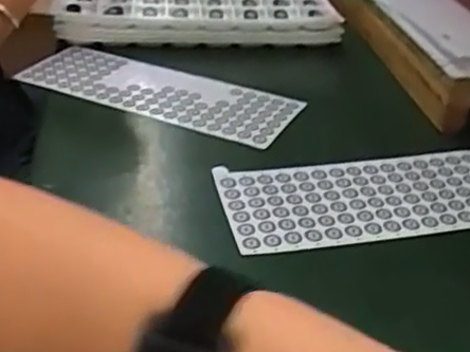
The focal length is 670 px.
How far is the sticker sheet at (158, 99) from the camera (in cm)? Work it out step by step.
Edges: (34, 64), (286, 127)
True span ≈ 28.6 cm
Span in pixels = √((286 - 34)² + (127 - 64)²) = 260 px
Depth = focal length × true span / span in pixels = 670 × 28.6 / 260 = 73.7 cm
